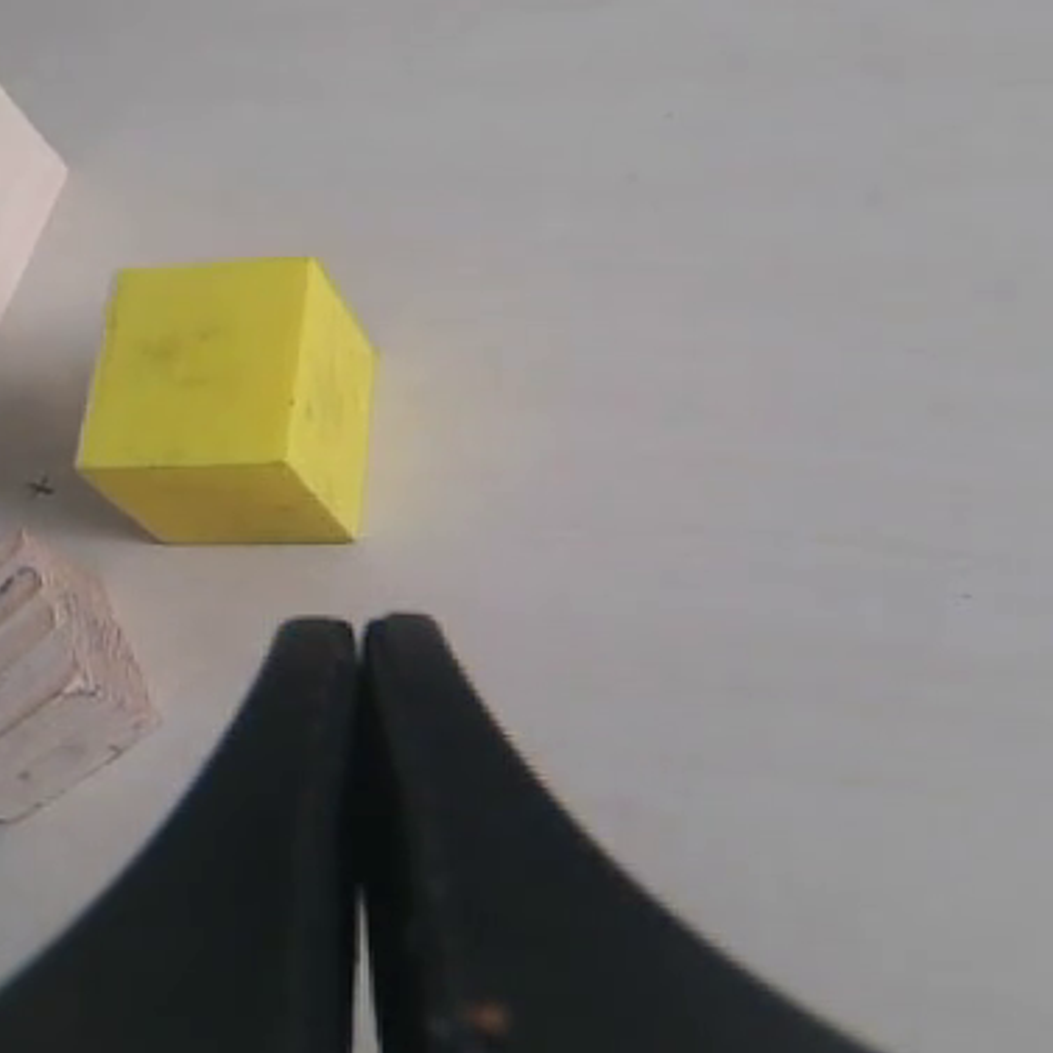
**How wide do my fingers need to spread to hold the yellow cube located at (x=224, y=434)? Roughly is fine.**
Roughly 8 cm.

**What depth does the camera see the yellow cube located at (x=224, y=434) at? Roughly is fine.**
Roughly 34 cm.

